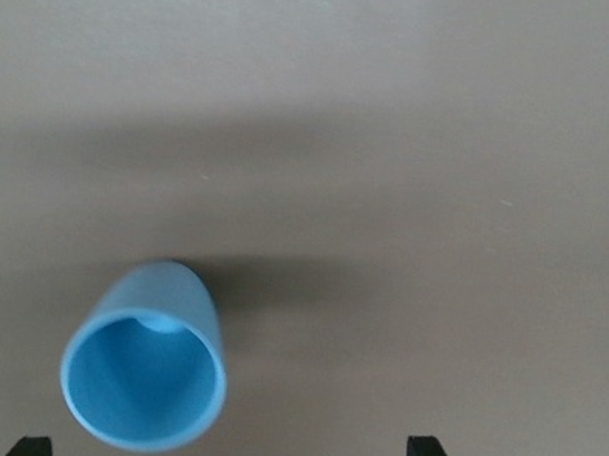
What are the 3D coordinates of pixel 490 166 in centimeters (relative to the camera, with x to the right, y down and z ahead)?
(11.8, -3.9, 38.8)

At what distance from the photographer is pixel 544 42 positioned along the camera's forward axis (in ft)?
1.203

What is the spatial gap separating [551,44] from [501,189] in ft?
0.303

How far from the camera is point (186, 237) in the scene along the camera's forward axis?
37.9 cm

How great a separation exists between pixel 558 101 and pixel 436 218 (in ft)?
0.340

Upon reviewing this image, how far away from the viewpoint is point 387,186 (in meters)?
0.384

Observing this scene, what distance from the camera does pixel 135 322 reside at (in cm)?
38.9

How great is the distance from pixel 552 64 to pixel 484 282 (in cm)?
14.6

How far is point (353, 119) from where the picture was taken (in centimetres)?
36.8

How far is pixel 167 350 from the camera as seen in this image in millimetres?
382

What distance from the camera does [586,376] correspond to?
0.448 meters

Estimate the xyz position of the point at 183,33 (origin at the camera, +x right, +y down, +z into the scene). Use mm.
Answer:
(-70, -112, 340)

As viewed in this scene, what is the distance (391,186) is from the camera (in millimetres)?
385

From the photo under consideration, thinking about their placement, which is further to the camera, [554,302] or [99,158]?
[554,302]

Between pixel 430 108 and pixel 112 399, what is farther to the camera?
pixel 430 108

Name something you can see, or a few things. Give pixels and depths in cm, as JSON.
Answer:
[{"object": "cup", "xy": [144, 360], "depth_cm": 36.9}]

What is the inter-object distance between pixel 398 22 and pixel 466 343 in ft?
0.732

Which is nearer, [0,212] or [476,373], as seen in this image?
[0,212]
